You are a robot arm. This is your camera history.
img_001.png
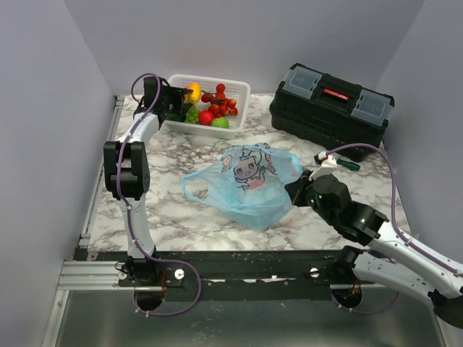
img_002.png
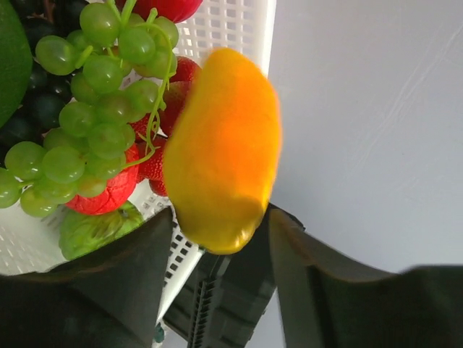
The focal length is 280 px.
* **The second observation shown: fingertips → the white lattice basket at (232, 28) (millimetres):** 167
